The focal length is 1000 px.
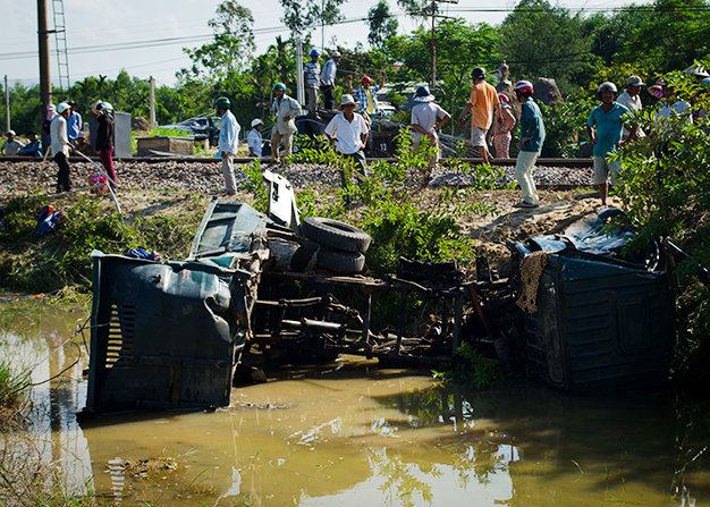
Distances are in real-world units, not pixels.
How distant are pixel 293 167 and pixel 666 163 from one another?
1015 centimetres

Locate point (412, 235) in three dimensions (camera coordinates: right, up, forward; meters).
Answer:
(0.74, 0.23, 12.84)

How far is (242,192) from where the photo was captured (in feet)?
56.8

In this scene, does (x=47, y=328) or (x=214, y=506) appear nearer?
(x=214, y=506)

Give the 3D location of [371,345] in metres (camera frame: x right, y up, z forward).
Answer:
(0.18, -0.98, 10.62)

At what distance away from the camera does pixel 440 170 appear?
58.4 feet

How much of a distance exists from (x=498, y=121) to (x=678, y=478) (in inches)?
454

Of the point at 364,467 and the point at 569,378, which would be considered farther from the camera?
the point at 569,378

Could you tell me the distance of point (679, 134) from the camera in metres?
9.70

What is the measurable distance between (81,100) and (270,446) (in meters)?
52.2

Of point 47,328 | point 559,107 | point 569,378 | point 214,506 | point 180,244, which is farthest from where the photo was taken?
point 559,107

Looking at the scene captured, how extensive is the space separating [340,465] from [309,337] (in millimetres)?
2805

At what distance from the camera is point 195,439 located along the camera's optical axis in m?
8.36

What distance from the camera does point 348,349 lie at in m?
10.6

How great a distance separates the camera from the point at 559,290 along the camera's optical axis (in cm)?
923

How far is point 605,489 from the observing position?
7.14 metres

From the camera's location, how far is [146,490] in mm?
7066

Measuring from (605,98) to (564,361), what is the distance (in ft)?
15.2

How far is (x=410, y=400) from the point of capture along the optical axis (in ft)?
32.3

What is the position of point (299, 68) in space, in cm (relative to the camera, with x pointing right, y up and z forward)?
(-147, 493, 2656)

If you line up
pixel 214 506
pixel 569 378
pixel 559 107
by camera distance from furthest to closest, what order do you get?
pixel 559 107
pixel 569 378
pixel 214 506

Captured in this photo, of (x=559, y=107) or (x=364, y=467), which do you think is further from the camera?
(x=559, y=107)

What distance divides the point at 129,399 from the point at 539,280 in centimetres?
396
